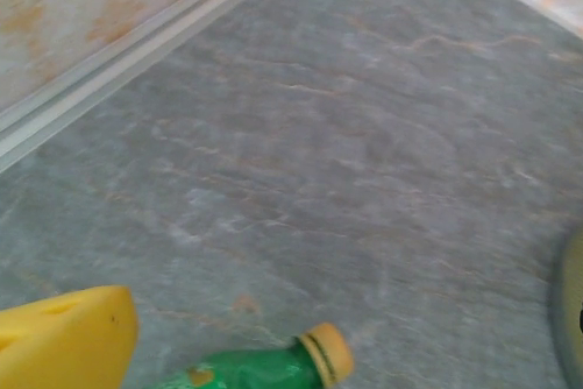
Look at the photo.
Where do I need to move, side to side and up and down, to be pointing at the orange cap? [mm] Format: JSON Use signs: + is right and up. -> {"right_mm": -15, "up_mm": -126}
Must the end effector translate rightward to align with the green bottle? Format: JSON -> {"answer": false}
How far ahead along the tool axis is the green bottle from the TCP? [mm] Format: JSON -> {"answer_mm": 68}
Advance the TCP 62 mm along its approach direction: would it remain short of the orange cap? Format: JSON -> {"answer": true}
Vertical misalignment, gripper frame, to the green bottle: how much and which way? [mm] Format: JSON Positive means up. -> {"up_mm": -118}
